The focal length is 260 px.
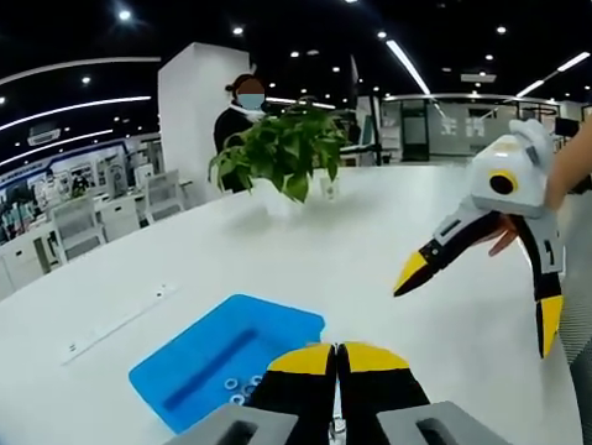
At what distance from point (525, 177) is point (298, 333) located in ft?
0.846

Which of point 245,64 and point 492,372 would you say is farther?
point 245,64

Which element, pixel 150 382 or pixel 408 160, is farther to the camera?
pixel 408 160

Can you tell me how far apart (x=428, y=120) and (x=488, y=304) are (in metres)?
5.611

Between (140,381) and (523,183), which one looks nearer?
(523,183)

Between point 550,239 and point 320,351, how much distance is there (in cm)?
21.3

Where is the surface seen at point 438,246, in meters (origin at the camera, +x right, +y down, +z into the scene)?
(0.138, 0.024, 0.228)

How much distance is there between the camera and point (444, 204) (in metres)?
0.695

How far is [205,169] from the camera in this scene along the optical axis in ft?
9.579

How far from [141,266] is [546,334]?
2.325 feet

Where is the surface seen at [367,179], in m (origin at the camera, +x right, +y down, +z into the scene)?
(0.349, -0.212, 1.238)

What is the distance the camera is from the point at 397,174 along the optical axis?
52.24 inches

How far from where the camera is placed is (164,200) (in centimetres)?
257.7

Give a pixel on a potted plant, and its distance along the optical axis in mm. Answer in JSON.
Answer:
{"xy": [282, 151], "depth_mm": 643}

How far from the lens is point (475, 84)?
4.110 m

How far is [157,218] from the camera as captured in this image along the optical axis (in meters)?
2.492

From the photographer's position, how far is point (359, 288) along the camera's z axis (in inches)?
14.20

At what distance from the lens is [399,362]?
7.8 centimetres
